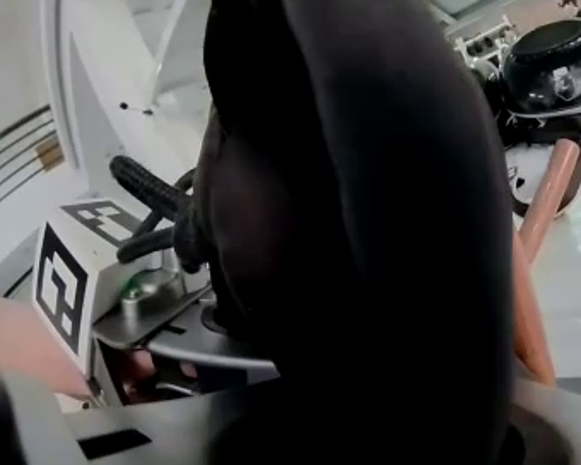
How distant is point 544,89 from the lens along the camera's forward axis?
306 mm

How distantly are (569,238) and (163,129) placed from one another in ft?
6.282

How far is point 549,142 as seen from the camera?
34.0 cm

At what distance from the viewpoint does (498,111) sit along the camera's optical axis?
1.554 feet

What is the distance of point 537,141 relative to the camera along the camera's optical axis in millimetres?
370

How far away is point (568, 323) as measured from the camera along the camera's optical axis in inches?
16.61

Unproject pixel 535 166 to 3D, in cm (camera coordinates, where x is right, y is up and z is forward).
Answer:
(45.4, 13.7, 33.8)

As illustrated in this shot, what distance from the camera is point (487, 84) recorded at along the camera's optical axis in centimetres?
51.3

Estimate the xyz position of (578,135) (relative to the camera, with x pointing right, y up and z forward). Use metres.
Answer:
(0.514, 0.198, 0.268)

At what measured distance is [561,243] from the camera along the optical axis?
0.580m

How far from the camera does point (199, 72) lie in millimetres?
1297

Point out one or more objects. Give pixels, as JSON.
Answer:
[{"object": "backpack", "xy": [356, 240]}, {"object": "rack", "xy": [534, 255]}]
